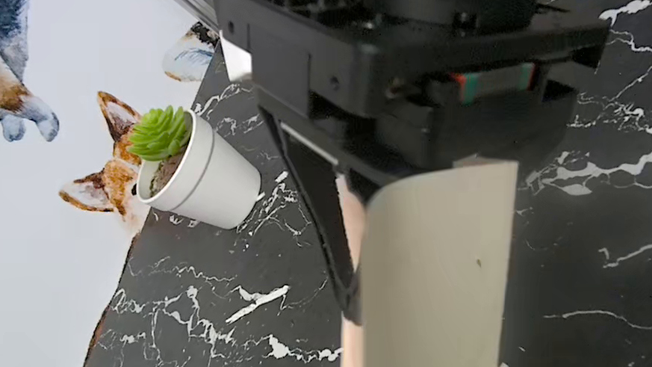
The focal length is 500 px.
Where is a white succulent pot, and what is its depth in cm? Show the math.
Pixel: (213, 187)
Edge pixels: (173, 212), (234, 148)
Apparent size = sqrt((234 - 173)**2 + (212 - 148)**2) = 88 px
Physical size ~ 7.7 cm
Depth = focal length * physical size / apparent size = 500 * 7.7 / 88 = 43.8 cm
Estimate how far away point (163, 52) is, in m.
0.713
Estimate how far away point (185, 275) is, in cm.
53.2
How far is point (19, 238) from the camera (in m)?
0.589
